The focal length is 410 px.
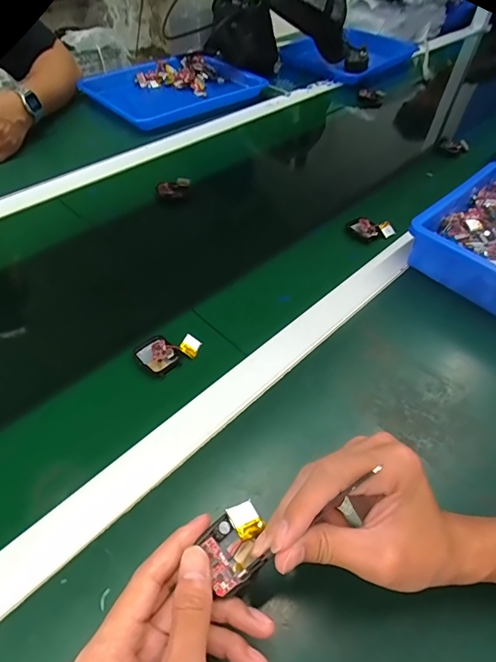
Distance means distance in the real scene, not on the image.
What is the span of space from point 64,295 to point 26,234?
170 millimetres

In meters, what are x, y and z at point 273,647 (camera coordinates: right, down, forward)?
(0.017, 0.215, 0.278)

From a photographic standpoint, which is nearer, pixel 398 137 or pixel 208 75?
pixel 208 75

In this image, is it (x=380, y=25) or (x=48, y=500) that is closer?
(x=48, y=500)

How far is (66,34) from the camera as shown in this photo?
73.52 inches

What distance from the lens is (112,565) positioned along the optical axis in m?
0.30

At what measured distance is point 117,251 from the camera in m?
1.02

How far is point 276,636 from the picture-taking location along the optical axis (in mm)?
283

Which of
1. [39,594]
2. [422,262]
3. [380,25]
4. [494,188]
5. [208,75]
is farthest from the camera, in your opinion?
[380,25]

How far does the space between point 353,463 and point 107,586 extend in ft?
0.66

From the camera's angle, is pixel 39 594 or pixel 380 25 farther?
pixel 380 25

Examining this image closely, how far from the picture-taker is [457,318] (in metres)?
0.49

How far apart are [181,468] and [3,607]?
0.17m

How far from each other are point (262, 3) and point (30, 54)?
0.49 meters

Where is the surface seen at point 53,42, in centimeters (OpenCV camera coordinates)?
(-37.7, -55.8, 79.2)

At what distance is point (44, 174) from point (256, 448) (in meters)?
0.64

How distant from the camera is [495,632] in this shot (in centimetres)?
29.6

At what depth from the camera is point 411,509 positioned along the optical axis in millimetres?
241

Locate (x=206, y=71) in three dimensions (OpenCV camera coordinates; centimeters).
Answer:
(-9.3, -57.8, 91.3)

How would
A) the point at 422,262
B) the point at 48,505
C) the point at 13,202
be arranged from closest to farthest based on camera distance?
1. the point at 48,505
2. the point at 422,262
3. the point at 13,202

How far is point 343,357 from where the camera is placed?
435 mm

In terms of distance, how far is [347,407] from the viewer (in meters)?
0.40

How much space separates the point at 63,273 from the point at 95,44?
150.3 cm
